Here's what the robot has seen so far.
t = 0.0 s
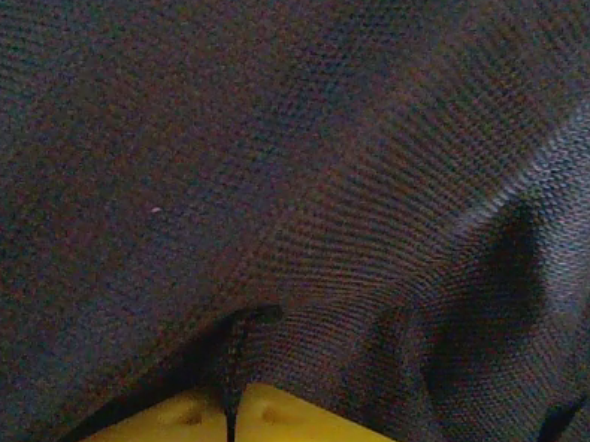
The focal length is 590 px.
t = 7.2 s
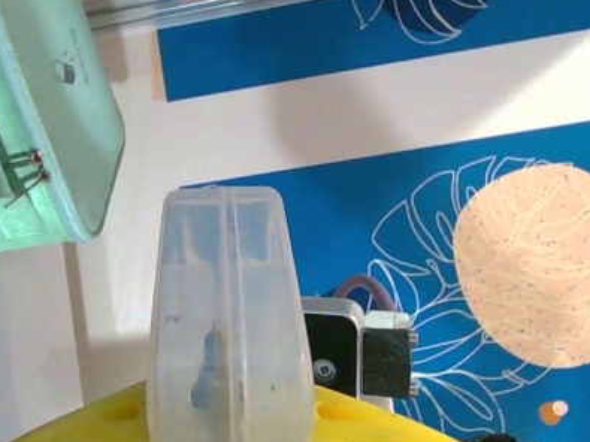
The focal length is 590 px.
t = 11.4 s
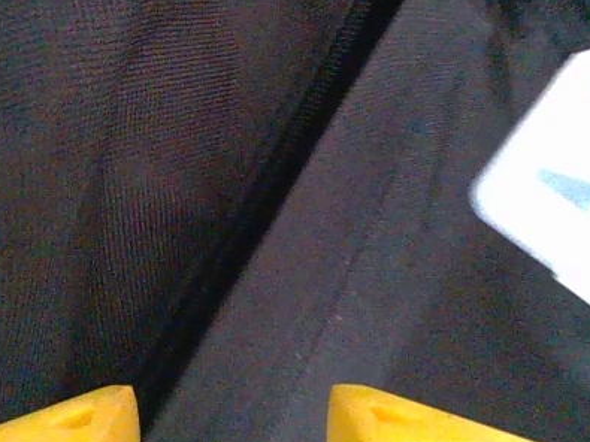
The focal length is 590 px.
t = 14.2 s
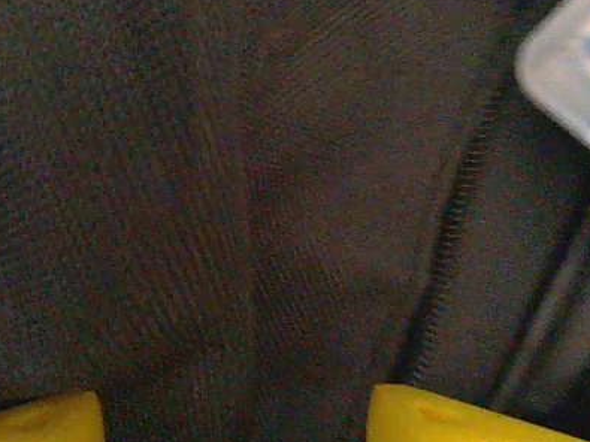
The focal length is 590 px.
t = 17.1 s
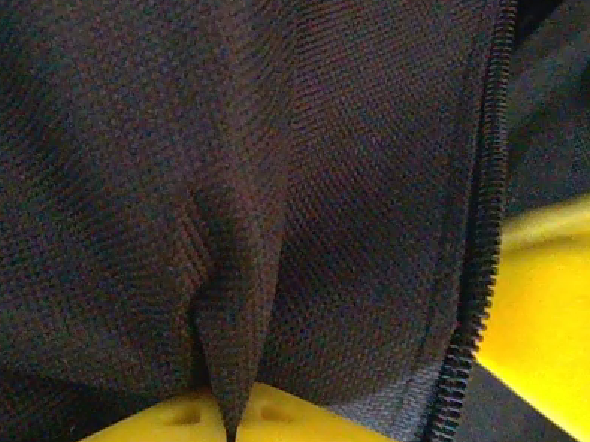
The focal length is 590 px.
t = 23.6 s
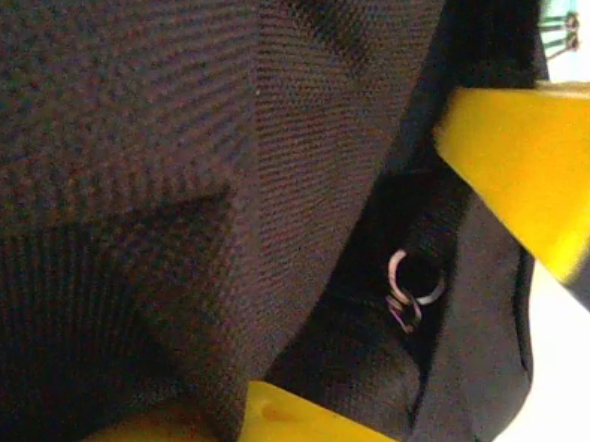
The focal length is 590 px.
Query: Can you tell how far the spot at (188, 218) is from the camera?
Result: 6.7 centimeters
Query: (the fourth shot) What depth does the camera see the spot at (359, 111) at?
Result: 9.8 centimeters
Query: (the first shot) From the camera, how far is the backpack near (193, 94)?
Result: 6.7 centimeters
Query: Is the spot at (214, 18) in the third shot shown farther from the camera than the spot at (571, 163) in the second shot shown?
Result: no
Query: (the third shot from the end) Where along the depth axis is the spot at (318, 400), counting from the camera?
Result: 10.6 centimeters
